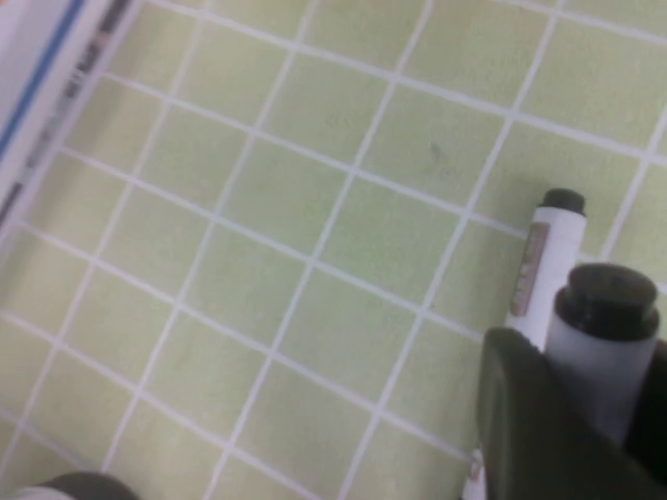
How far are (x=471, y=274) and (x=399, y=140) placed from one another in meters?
0.061

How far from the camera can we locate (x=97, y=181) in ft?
0.960

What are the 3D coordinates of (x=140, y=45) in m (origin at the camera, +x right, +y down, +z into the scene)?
(-0.086, -0.099, 0.296)

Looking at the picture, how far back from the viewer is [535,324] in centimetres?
21.0

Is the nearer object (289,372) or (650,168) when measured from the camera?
(650,168)

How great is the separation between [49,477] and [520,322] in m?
0.211

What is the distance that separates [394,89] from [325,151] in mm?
37

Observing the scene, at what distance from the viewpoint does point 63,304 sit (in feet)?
0.946

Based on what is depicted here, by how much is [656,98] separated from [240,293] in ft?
0.558

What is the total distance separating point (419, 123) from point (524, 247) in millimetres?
63

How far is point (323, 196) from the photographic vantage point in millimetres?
255

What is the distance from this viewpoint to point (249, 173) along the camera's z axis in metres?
0.268

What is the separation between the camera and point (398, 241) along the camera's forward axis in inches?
9.52

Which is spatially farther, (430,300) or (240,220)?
(240,220)

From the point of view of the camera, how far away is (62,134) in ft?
0.982

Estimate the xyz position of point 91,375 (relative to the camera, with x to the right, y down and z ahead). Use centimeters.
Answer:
(-10.2, 5.2, 27.8)

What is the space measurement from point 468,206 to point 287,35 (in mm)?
110

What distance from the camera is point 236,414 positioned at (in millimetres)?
253

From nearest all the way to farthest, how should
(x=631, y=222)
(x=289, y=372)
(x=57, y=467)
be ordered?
1. (x=631, y=222)
2. (x=289, y=372)
3. (x=57, y=467)

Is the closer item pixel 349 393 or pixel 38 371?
pixel 349 393

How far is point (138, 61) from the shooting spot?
0.295m

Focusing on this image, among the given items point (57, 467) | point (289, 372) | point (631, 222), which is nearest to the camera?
point (631, 222)

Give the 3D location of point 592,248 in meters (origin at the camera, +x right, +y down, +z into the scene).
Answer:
(0.092, -0.003, 0.218)
